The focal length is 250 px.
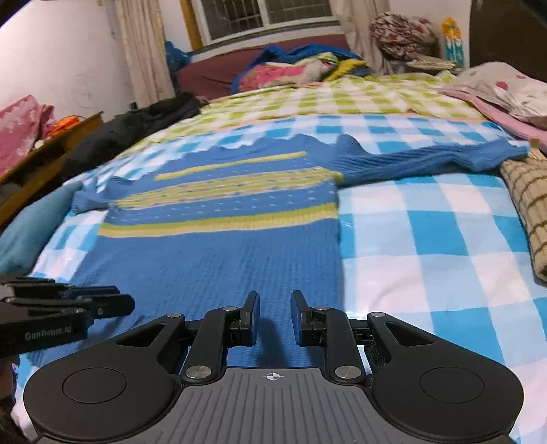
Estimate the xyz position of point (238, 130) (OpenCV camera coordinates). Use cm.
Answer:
(-9.2, -27.2, 61.8)

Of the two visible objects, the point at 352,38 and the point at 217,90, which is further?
the point at 217,90

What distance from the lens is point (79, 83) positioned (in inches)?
57.82

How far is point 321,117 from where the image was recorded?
58.1cm

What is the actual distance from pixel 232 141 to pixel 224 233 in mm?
355

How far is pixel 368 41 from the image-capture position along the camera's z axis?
155.7cm

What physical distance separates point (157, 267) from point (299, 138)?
32.0 cm

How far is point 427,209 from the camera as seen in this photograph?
237 millimetres

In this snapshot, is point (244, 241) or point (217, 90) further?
point (217, 90)

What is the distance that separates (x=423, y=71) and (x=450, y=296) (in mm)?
1649

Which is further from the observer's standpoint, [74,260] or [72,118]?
[72,118]

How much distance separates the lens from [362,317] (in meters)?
0.173

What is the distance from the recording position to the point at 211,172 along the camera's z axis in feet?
1.304

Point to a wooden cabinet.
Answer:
(44, 154)

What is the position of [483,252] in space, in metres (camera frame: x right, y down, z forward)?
(0.200, 0.016, 0.185)

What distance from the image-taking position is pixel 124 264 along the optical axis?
10.37 inches

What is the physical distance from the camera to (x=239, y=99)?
1.097m

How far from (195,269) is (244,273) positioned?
0.053 m

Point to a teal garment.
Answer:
(27,225)
